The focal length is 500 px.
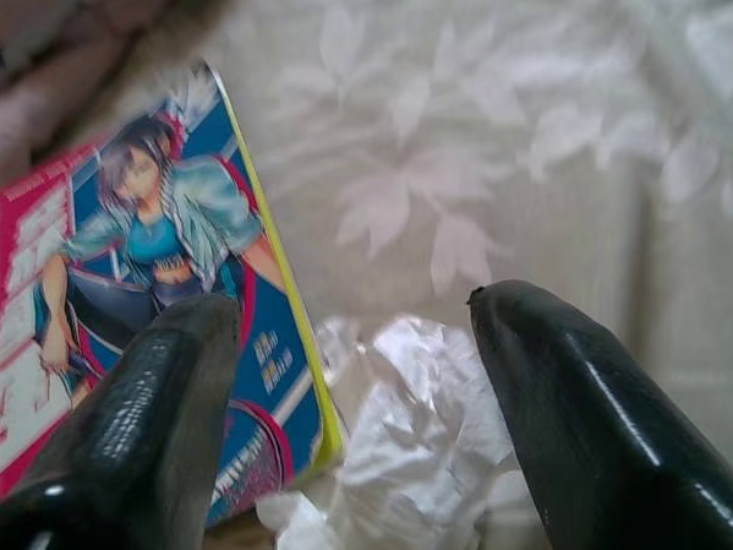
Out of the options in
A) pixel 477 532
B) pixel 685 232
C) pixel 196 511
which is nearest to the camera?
pixel 196 511

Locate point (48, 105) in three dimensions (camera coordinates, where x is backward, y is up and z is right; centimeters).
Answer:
(-27.7, 9.8, -18.4)

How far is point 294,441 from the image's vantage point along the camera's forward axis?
154mm

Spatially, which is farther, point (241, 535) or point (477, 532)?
point (241, 535)

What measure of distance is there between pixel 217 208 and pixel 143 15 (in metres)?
0.176

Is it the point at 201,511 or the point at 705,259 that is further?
the point at 705,259

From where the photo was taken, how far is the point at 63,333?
213mm

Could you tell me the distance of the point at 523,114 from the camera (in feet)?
0.653

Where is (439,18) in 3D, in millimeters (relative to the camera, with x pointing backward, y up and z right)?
(-236, 123, 35)

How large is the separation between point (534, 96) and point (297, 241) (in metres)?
0.114

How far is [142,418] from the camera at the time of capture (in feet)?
0.189

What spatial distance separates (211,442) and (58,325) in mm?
180

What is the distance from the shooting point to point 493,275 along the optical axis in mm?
171

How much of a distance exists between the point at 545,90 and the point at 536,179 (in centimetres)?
4.4

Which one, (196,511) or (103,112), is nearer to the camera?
(196,511)

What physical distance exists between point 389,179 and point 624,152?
0.088 metres

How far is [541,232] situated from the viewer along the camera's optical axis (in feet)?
0.568

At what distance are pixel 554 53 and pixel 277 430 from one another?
0.613 feet

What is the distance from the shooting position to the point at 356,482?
0.129 m

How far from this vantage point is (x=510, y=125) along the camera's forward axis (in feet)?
0.651

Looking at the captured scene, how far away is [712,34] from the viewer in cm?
18.6

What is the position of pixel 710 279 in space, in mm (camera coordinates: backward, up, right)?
(-149, -2, 104)

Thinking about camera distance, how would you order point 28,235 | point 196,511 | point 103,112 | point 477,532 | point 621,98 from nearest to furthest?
point 196,511 → point 477,532 → point 621,98 → point 28,235 → point 103,112
